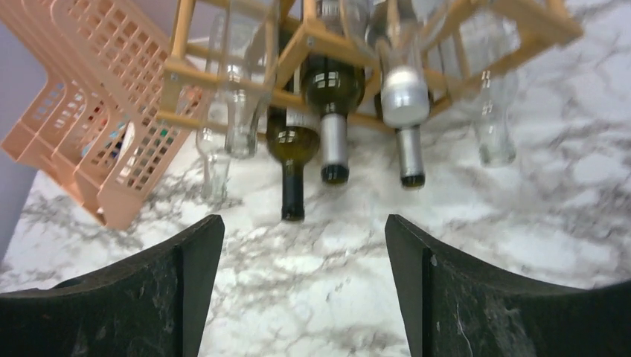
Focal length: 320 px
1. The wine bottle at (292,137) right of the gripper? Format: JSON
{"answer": false}
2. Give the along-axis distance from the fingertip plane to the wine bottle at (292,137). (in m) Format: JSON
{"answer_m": 0.228}
